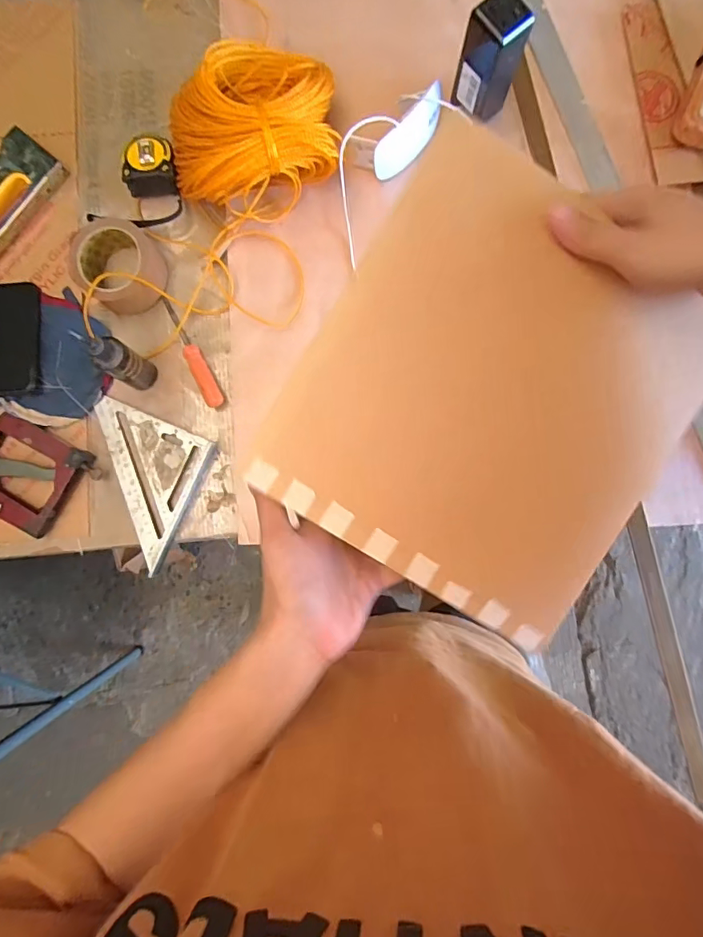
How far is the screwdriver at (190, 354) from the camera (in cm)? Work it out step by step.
Opposite edges: (164, 298), (220, 409)
True span across the line of sight ≈ 16.0 cm
Span in pixels = sqrt((220 - 164)^2 + (409 - 298)^2) = 124 px
Focal length ≈ 480 px
Distance from the camera = focal length * true span / span in pixels = 480 * 16.0 / 124 = 61.9 cm
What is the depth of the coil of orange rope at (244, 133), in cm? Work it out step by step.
Opposite edges: (170, 135), (339, 135)
True span across the line of sight ≈ 20.6 cm
Span in pixels = 339 - 170 = 169 px
Distance from the camera = focal length * true span / span in pixels = 480 * 20.6 / 169 = 58.5 cm
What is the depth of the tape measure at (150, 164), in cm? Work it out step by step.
Opposite edges: (150, 135), (150, 199)
True span across the line of sight ≈ 8.2 cm
Span in pixels = 199 - 135 = 64 px
Distance from the camera = focal length * true span / span in pixels = 480 * 8.2 / 64 = 61.5 cm
